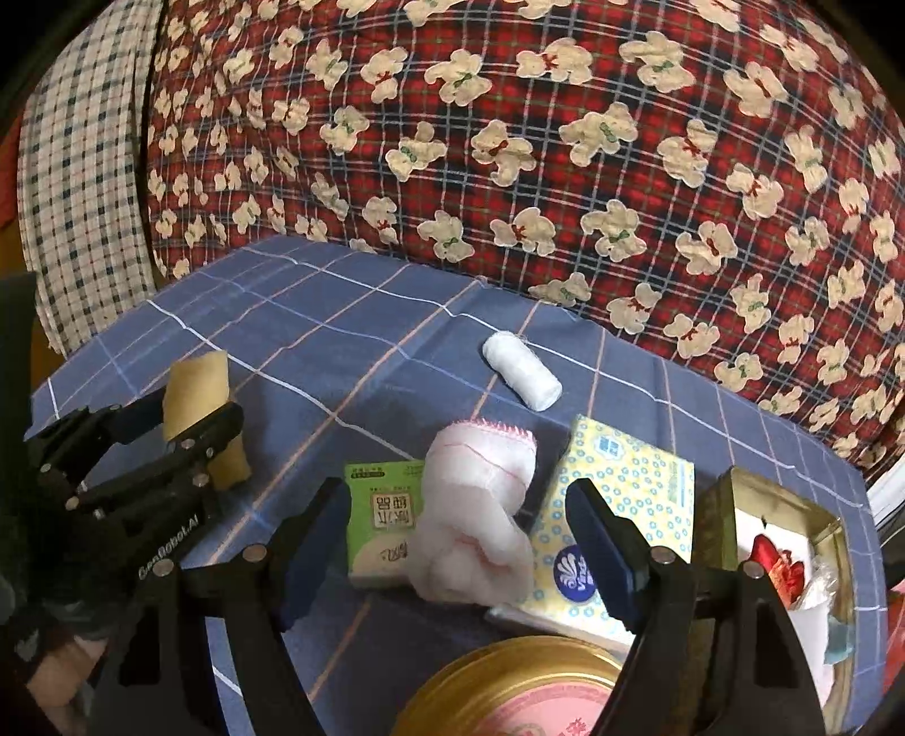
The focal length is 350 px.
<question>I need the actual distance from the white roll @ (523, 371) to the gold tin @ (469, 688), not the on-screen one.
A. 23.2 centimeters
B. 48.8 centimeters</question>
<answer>A</answer>
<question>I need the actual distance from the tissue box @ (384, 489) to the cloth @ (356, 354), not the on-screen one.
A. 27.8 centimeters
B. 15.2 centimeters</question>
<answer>B</answer>
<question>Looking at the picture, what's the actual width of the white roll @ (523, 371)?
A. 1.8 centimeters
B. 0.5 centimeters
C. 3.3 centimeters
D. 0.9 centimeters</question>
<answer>C</answer>
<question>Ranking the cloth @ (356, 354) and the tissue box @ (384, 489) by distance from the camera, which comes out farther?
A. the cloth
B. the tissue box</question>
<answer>A</answer>
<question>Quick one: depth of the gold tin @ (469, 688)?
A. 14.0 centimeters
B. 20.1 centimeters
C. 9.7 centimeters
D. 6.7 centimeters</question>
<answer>C</answer>
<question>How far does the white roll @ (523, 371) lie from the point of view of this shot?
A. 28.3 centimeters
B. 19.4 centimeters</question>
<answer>A</answer>
